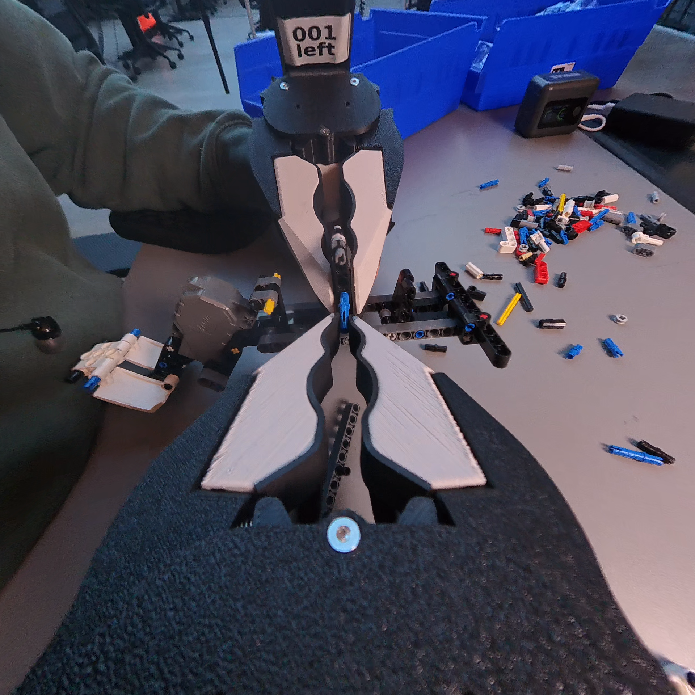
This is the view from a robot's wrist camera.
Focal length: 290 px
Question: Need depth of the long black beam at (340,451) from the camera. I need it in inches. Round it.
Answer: approximately 7 in

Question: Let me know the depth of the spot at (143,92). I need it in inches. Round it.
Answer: approximately 11 in

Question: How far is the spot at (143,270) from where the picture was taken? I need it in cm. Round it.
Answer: approximately 29 cm

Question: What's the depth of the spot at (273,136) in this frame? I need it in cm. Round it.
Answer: approximately 18 cm

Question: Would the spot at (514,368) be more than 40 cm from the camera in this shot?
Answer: no

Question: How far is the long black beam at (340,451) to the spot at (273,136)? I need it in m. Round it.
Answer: approximately 0.20 m

